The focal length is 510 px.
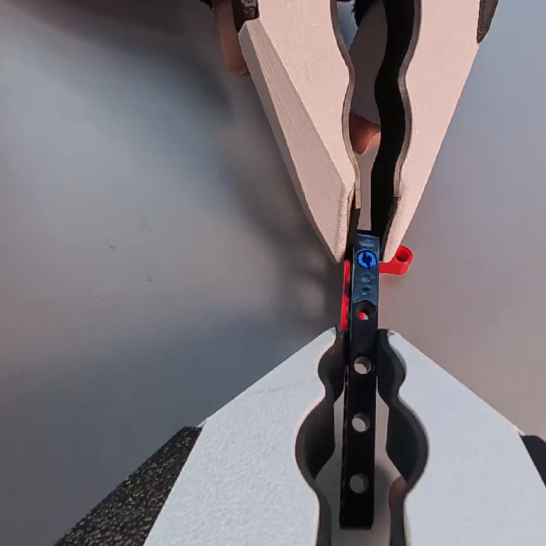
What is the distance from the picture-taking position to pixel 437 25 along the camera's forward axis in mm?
146

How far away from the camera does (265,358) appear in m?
0.169

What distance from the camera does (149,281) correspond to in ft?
0.602

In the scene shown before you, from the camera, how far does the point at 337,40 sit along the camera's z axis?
140 mm

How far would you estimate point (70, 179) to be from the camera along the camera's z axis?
203 millimetres

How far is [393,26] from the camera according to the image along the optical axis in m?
0.155

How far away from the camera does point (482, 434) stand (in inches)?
3.32

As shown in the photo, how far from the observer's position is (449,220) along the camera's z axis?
0.190m

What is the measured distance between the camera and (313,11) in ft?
0.453
